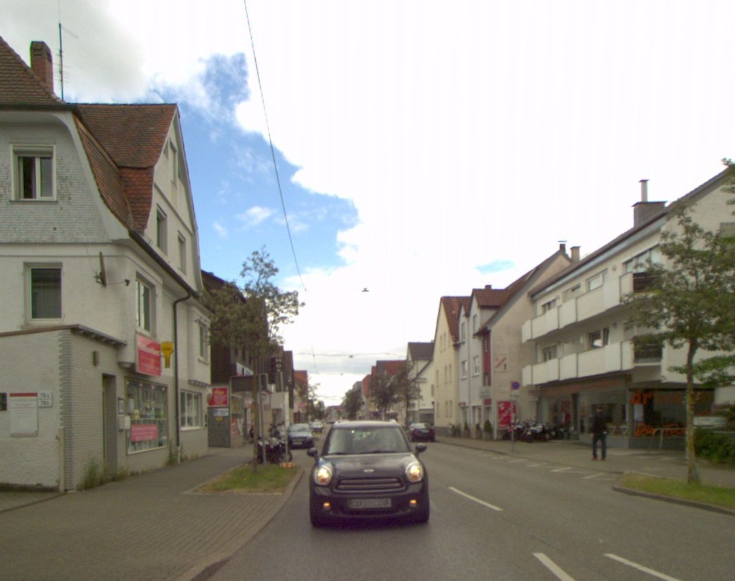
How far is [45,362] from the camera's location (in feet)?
36.5

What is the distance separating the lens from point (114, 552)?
21.0ft

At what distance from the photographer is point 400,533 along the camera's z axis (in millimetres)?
7511

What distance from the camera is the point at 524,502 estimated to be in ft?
33.0

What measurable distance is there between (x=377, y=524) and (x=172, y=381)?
12.3m

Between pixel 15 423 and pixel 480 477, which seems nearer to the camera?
pixel 15 423

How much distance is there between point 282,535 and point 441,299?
43797 millimetres

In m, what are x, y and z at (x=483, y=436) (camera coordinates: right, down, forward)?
(7.95, 9.90, 36.75)

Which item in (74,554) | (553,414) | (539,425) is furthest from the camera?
(553,414)

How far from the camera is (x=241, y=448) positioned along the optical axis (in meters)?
29.3

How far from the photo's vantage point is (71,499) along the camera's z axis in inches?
410

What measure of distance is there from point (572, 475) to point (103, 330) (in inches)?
517

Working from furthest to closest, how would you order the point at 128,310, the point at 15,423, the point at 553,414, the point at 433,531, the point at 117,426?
the point at 553,414 → the point at 128,310 → the point at 117,426 → the point at 15,423 → the point at 433,531

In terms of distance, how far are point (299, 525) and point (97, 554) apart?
10.1 feet

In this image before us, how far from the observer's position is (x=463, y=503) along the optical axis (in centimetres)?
985

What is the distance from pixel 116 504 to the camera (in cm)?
1001

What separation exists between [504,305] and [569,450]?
16.1 m

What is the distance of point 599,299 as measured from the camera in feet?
83.4

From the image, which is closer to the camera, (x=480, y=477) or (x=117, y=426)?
(x=117, y=426)

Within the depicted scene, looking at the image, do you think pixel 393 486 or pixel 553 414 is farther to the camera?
pixel 553 414

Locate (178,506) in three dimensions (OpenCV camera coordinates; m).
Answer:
(-3.69, 4.13, 10.00)

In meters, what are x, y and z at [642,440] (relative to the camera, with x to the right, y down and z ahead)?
(12.19, 6.63, 23.80)

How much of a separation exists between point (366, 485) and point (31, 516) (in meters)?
6.16
